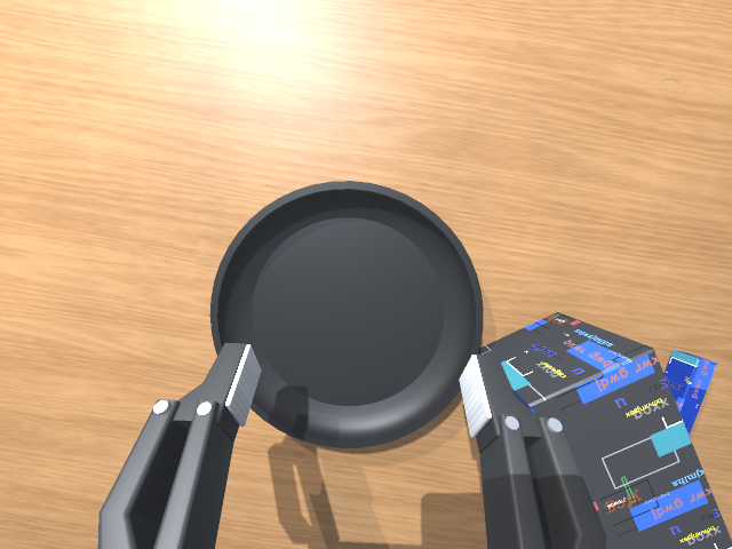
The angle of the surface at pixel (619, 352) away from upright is 0°.
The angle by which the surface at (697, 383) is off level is 1°.
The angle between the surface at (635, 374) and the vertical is 90°.
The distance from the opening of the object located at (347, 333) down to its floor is 13 millimetres.
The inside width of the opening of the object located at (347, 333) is 138 millimetres.
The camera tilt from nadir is 6°.
